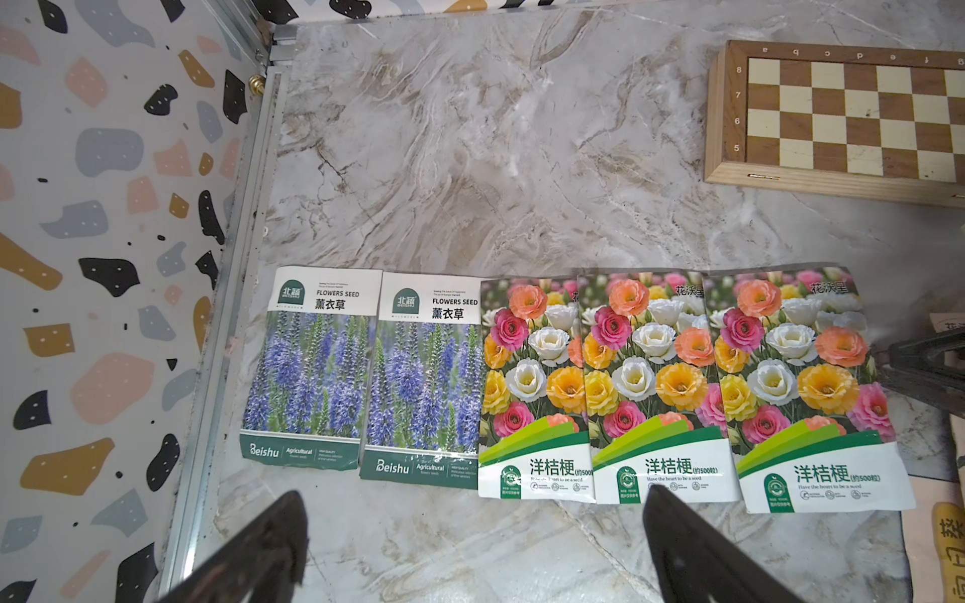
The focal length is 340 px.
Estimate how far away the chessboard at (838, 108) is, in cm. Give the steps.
Actual size ≈ 13.1 cm
Opposite edges: (834, 194), (842, 46)
Size in the image = √((842 − 834)² + (194 − 46)²) = 148 px
Depth = focal length × actual size / size in the image = 340 × 13.1 / 148 = 30.1 cm
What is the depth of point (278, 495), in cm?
29.0
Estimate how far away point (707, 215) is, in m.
0.31
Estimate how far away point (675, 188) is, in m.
0.32
